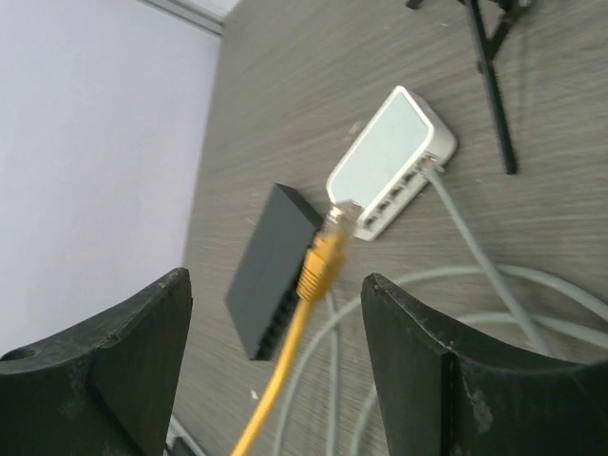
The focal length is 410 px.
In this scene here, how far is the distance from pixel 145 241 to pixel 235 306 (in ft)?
1.243

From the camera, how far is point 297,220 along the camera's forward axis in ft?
1.271

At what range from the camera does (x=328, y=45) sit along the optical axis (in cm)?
45.2

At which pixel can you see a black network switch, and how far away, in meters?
(271,269), 0.409 meters

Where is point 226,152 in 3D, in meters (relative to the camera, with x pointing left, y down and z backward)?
(0.121, -0.118, -0.638)

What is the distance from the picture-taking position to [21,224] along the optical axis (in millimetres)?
646

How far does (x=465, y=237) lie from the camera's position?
24.8 cm

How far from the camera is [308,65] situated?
0.481 meters

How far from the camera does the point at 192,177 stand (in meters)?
0.817

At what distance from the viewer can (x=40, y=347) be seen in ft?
0.256

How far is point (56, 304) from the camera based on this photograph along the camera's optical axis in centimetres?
67.3

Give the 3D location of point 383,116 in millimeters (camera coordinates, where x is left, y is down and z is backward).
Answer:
(-60, -85, -319)

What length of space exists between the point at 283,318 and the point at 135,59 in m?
0.617

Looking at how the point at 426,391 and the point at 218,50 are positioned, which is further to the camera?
the point at 218,50

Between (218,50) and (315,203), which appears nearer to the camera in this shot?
(315,203)

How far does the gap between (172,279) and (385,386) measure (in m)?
0.072

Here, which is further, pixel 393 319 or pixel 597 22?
pixel 597 22

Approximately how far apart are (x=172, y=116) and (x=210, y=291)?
0.394 m
